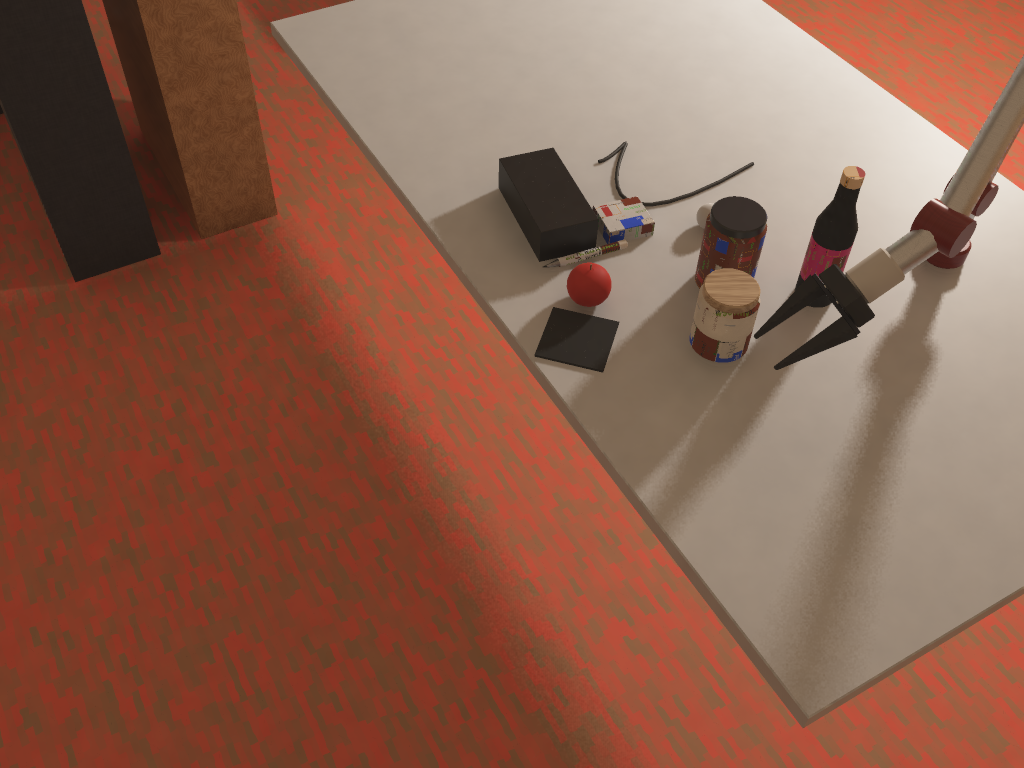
In camera coordinates, the point at (562, 176) has a depth of 1.68 m.
From the viewpoint of this photo, the point at (539, 607) is 2.20 m away.
As for the point at (455, 691) and the box at (547, 204), the farther away is the point at (455, 691).
Measured from the camera, the point at (471, 361) is 2.65 m away.
From the lens, the marker at (588, 254) is about 1.64 m away.
The point at (571, 130) lies at a distance from the marker at (588, 254) of about 0.34 m.
The scene depth at the point at (524, 213) is 1.65 m.
